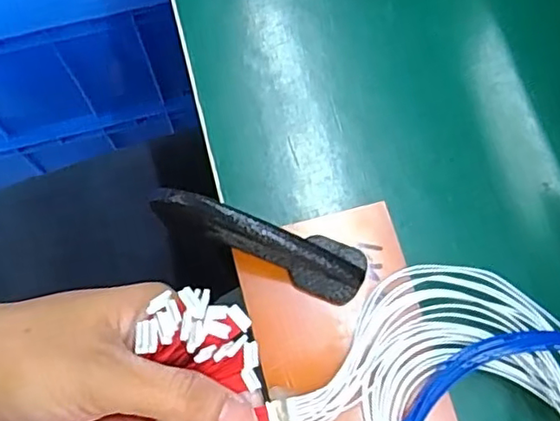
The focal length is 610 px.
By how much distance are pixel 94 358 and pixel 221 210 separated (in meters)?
0.074

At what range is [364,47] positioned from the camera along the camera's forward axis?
12.38 inches

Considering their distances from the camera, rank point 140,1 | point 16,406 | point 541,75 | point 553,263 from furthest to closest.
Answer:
point 140,1
point 541,75
point 553,263
point 16,406

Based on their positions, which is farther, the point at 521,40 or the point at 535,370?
the point at 521,40

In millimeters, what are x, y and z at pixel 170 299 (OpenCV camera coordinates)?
(-43, 35, 236)

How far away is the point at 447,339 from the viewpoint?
0.837ft

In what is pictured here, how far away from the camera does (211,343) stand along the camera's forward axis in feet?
0.790

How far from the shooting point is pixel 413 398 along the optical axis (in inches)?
9.72

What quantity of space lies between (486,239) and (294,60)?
12.7 centimetres

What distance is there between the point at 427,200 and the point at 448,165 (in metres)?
0.021

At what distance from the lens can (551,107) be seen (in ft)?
1.005

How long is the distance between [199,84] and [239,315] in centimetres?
12.0

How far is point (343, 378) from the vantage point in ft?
0.809

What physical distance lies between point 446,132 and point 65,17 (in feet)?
1.611

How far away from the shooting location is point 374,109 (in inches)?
11.94

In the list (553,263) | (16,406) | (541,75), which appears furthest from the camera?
(541,75)

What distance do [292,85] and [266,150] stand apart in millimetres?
37

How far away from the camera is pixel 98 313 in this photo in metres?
0.237

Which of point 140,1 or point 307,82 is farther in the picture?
point 140,1

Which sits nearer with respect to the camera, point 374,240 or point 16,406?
point 16,406

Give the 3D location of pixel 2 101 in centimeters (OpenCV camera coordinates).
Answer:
(-37.4, -14.5, 81.5)

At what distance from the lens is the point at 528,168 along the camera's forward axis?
0.965 feet

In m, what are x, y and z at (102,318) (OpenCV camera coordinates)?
(-0.070, 0.042, 0.235)
